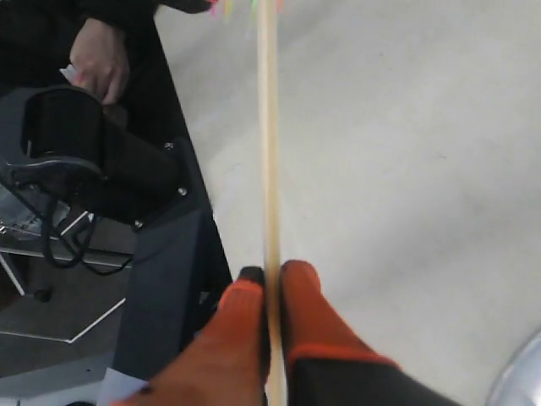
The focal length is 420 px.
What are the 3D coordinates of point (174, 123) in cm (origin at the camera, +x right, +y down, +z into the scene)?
(-13.7, -8.8, 60.4)

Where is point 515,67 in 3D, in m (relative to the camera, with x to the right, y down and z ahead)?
(0.220, -0.105, 0.377)

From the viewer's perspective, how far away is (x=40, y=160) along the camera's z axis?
0.357 meters

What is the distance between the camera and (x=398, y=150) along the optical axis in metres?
0.402

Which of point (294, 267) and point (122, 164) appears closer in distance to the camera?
point (294, 267)

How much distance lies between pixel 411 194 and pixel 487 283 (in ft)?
0.317

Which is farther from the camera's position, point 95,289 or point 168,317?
point 95,289

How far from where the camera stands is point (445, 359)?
0.313 m

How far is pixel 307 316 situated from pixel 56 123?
358 mm

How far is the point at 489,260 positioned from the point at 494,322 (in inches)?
1.83

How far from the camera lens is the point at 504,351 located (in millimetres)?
296

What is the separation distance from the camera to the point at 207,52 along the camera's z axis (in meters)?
0.631

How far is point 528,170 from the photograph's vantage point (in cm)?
33.7

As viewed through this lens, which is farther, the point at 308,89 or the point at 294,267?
the point at 308,89

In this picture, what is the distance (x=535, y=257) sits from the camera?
1.017 ft

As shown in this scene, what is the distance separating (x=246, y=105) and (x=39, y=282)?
198.9 cm

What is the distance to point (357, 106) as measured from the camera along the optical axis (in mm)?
448
